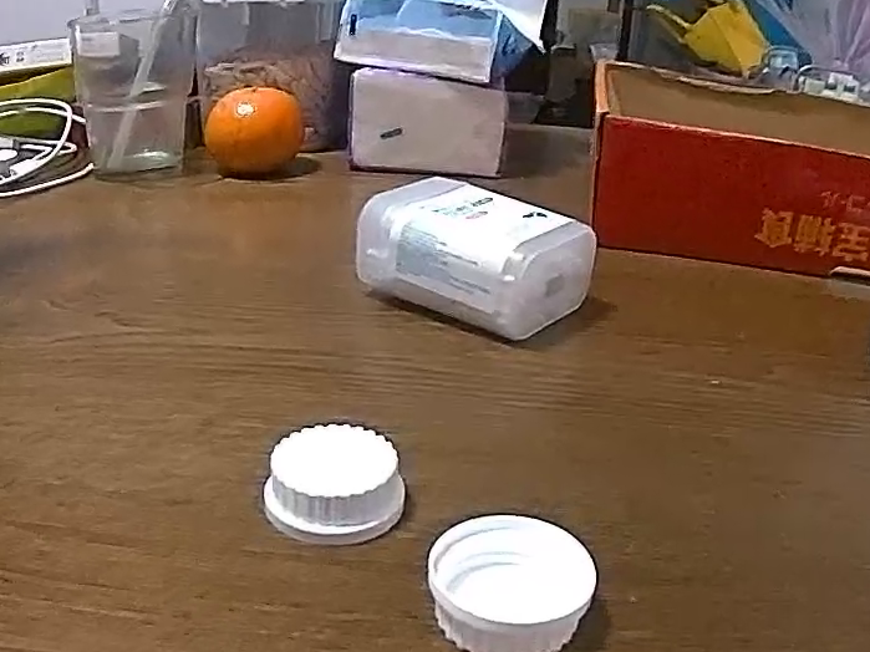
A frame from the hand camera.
Prompt: To drag a selection box from the center of the orange @ (253,130) to the center of the white ribbed cap @ (336,478) in top-origin pixel coordinates, would the y displacement be negative or positive?
Response: Positive

Prompt: If the camera had to dodge the orange @ (253,130), which way should it dodge, right or left?
Response: Right

